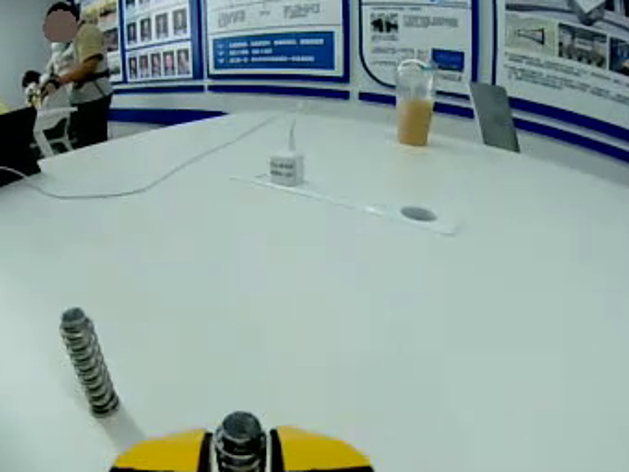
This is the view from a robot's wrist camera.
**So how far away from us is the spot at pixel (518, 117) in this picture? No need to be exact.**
175 cm.

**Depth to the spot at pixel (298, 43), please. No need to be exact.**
225 cm.

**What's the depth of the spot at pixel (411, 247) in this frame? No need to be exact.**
34 cm.

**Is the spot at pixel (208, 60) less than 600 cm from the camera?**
Yes.

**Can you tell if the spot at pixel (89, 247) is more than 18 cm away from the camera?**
Yes.

